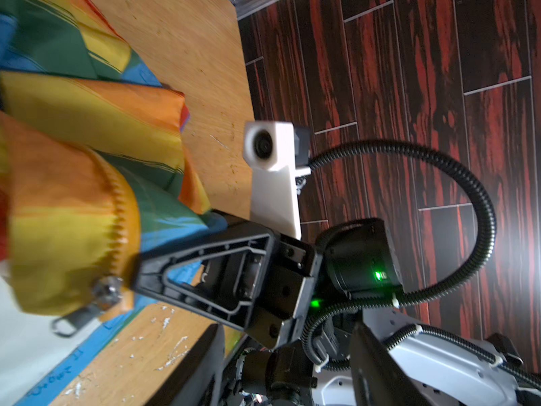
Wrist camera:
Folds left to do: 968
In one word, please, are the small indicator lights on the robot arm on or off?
On
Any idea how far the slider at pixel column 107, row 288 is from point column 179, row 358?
Somewhere around 11.1 in.
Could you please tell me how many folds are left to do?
968 folds
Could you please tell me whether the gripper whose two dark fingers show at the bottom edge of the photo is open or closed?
It is open.
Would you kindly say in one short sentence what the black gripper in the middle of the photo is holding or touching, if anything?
It is touching a colourful piece of fabric with a zip.
